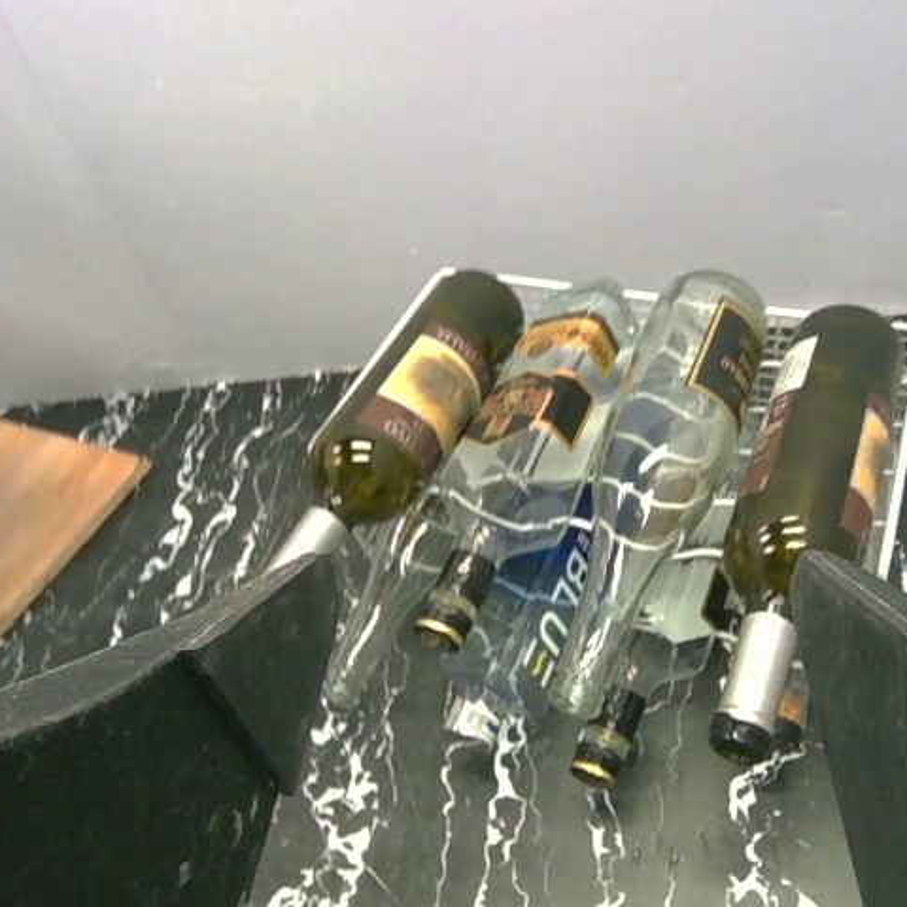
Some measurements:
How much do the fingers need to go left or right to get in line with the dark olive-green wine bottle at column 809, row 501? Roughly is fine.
Right: 13 cm
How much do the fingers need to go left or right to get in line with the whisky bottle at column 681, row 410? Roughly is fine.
Right: 7 cm
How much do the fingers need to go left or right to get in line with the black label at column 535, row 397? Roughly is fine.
Left: 2 cm
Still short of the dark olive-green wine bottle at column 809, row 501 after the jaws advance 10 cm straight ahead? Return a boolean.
True
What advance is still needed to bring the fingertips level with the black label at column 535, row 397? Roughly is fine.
About 27 cm
